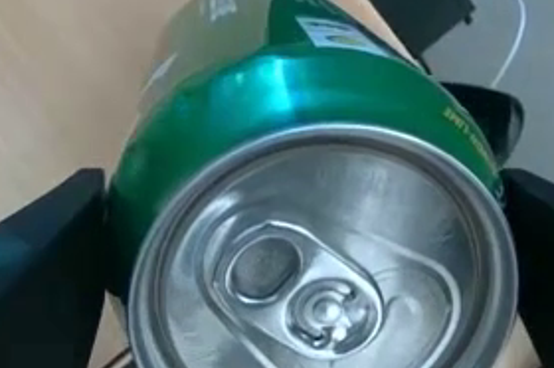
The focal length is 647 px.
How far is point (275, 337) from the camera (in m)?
0.09
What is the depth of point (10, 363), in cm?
6.8
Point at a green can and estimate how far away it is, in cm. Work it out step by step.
Position in the image: (312, 246)
Edges: (107, 216), (503, 216)
Apparent size = 503 − 107 = 396 px
Real size ≈ 5.6 cm
Distance = focal length × real size / apparent size = 647 × 5.6 / 396 = 9.1 cm
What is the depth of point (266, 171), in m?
0.09
